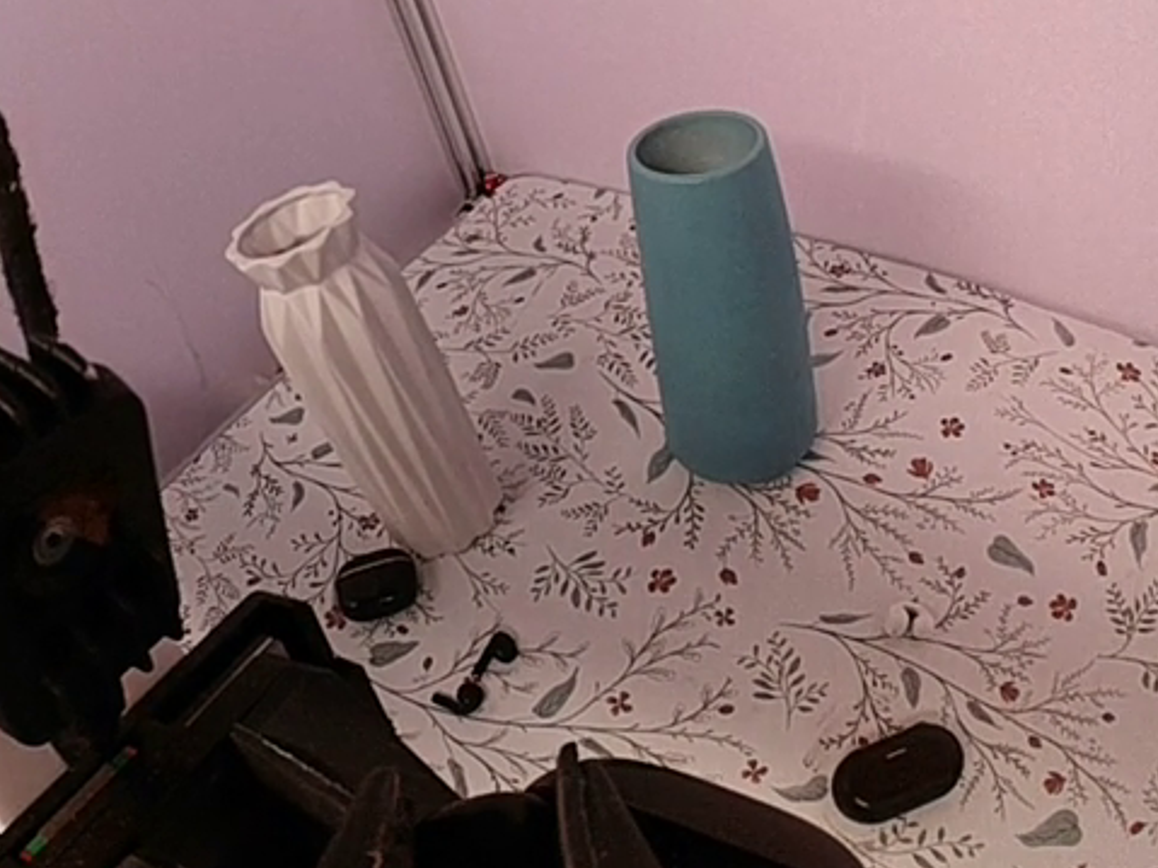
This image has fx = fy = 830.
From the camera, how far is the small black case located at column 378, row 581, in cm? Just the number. 49.9
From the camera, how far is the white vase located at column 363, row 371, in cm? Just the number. 41.8
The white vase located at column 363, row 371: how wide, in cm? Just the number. 7.8
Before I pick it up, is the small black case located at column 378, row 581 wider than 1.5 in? Yes
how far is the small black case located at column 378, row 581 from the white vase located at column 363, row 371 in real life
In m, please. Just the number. 0.152
